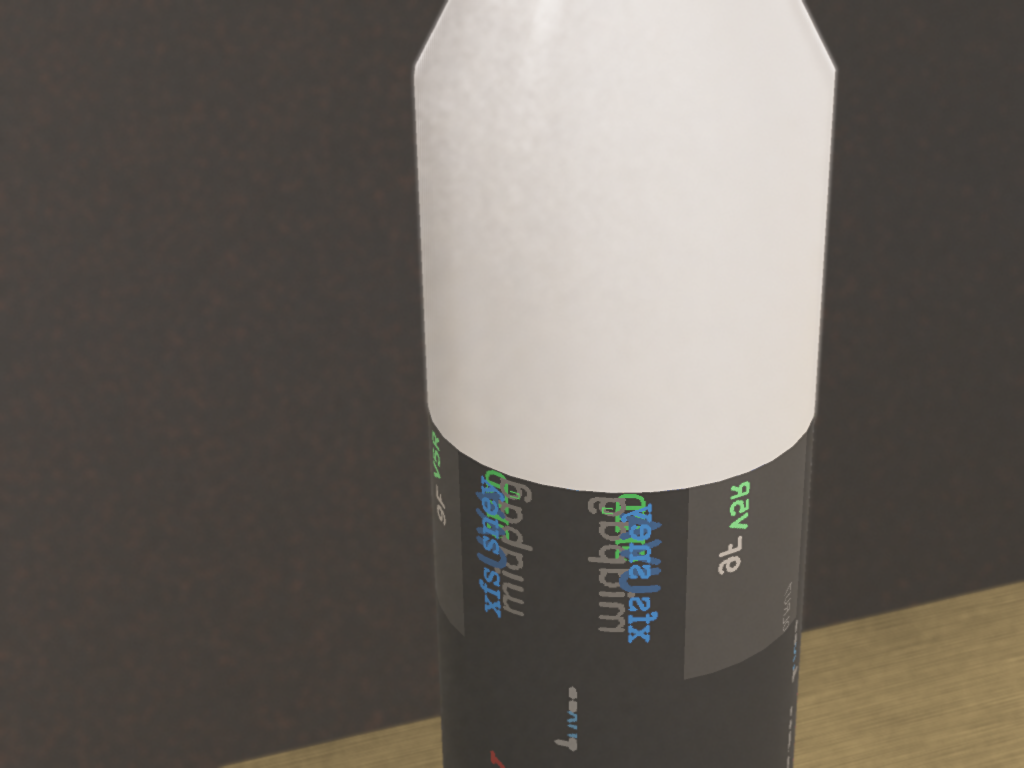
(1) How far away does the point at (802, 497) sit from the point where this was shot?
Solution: 43.7 cm
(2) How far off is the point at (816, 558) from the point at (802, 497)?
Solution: 64.9 cm
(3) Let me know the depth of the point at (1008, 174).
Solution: 100.5 cm
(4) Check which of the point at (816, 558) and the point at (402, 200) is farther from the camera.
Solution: the point at (816, 558)
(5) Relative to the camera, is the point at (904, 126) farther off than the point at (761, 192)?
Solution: yes
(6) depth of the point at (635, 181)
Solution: 37.6 cm
